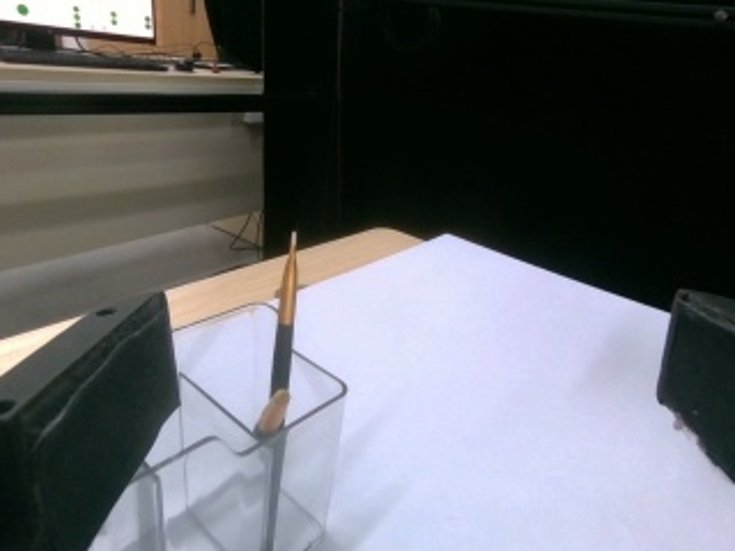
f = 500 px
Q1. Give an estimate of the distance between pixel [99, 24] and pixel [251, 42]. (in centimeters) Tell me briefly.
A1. The segment joining pixel [99, 24] and pixel [251, 42] has a length of 60.8 cm.

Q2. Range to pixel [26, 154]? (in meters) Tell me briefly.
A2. Measured from the camera, pixel [26, 154] is 1.229 m away.

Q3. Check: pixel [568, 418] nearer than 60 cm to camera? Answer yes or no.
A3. yes

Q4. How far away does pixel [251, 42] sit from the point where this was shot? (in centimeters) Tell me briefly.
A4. Along the camera's viewing axis, pixel [251, 42] is 194.7 cm out.

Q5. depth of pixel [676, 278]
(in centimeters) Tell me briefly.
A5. Seen from the camera, pixel [676, 278] lies at a depth of 112.5 cm.

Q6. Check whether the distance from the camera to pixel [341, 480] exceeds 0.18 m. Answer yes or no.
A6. yes

